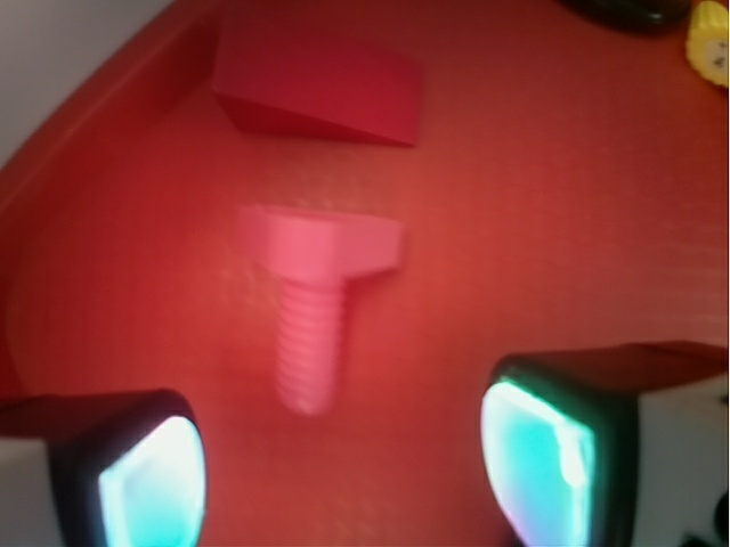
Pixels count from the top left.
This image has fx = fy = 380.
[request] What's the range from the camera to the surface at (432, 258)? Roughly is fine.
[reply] Close to 0.12 m.
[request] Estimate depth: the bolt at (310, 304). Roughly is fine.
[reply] 0.10 m.
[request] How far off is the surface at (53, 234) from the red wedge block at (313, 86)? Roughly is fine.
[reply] roughly 0.10 m
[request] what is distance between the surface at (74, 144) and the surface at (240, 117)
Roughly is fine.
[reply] The distance is about 0.06 m.
